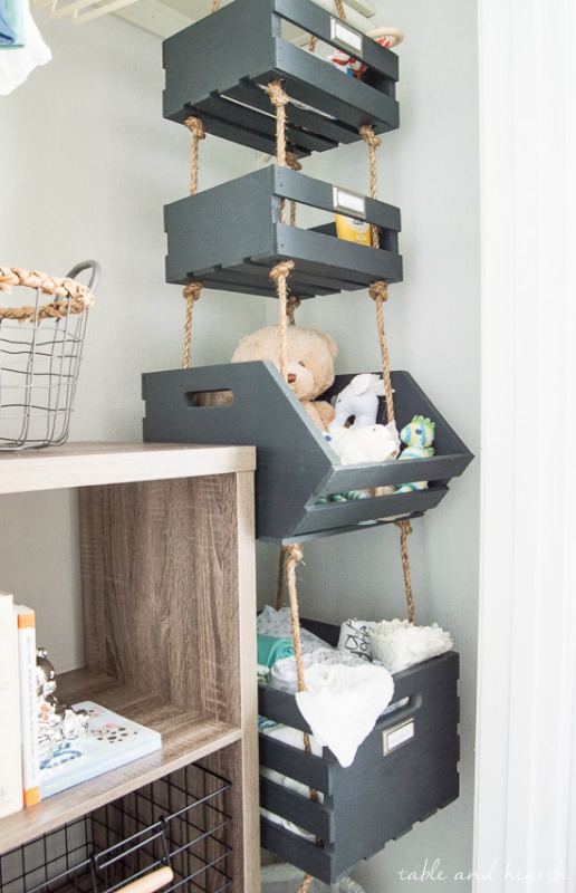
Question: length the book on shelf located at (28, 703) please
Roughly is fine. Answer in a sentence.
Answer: The longest measurement of the book on shelf located at (28, 703) is around 0.2 m.

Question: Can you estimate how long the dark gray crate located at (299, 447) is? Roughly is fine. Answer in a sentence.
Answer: The length of the dark gray crate located at (299, 447) is about 0.4 m.

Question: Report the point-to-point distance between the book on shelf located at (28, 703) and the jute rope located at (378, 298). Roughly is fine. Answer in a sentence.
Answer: The distance from the book on shelf located at (28, 703) to the jute rope located at (378, 298) is 0.8 m.

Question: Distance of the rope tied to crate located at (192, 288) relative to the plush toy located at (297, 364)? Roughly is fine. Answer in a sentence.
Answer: Between the plush toy located at (297, 364) and the rope tied to crate located at (192, 288), the distance is 0.2 m.

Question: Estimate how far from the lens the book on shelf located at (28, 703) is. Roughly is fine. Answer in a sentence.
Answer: Looking through the camera, the book on shelf located at (28, 703) is about 1.0 m away.

